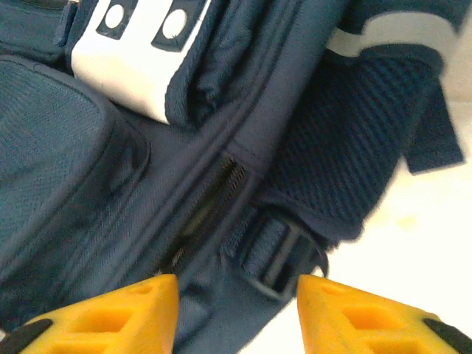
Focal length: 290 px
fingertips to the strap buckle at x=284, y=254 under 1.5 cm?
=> no
